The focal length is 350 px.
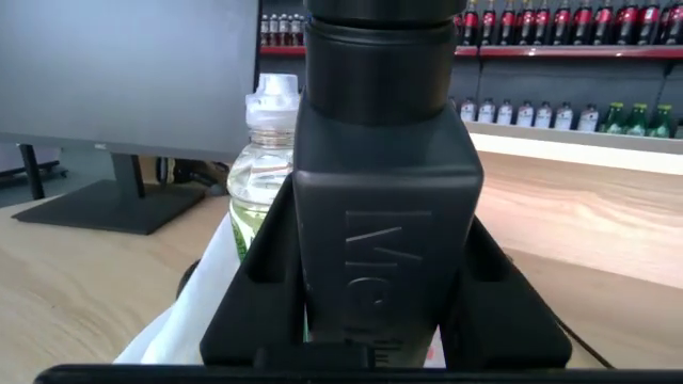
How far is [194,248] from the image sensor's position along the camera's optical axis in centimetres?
50.7

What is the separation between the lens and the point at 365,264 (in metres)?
0.077

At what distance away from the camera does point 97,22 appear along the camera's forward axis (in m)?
0.565

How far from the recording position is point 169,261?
469 mm

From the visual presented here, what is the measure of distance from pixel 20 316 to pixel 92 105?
36.6 cm

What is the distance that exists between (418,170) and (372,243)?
19 mm

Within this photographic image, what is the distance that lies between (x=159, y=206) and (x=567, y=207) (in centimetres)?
63.9

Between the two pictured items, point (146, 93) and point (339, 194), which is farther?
point (146, 93)

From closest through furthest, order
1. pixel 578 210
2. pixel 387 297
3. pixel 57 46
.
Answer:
pixel 387 297 → pixel 578 210 → pixel 57 46

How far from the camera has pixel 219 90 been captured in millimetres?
530

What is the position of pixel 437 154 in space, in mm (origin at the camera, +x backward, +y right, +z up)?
(-68, 19, 8)

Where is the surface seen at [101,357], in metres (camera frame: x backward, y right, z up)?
(-0.309, -0.211, -0.146)

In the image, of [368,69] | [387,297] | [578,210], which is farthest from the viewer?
[578,210]

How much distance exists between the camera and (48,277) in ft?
1.374

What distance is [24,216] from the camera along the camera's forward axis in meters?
0.561

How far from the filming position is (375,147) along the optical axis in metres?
0.068

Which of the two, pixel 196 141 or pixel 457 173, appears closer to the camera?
pixel 457 173

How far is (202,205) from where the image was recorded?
64.7cm

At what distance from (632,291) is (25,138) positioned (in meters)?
0.970

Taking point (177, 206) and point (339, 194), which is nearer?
point (339, 194)

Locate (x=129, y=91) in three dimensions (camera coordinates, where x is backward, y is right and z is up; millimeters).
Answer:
(-562, -340, 166)

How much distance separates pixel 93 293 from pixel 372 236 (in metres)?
0.445
